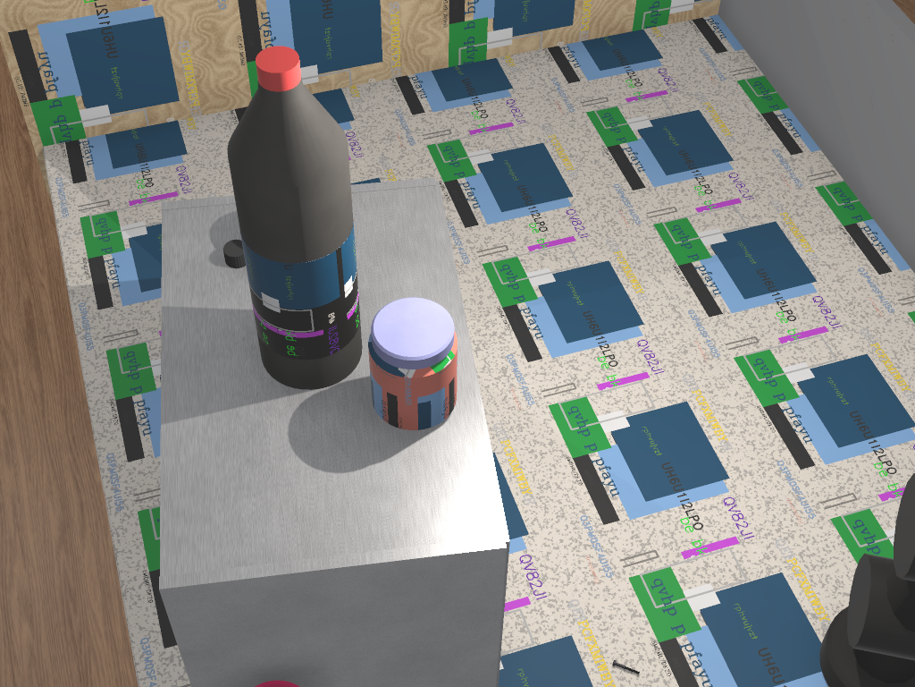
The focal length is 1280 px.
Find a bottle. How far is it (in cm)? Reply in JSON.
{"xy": [297, 228], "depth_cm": 94.2}
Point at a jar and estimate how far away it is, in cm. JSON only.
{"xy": [413, 363], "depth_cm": 99.3}
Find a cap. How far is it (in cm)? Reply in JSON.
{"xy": [234, 254], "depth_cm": 116.8}
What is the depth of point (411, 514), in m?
1.009
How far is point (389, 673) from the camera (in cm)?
112.4
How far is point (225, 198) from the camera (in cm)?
123.8
